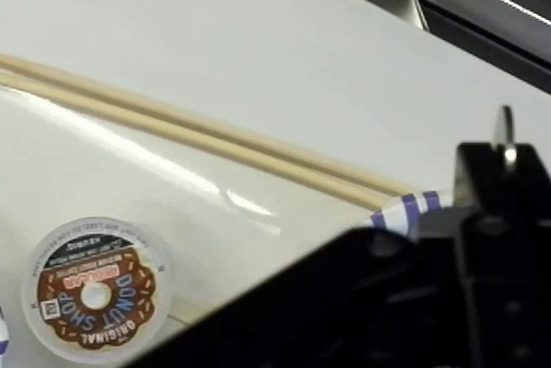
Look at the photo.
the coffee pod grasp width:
0.05 m
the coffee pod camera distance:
0.26 m
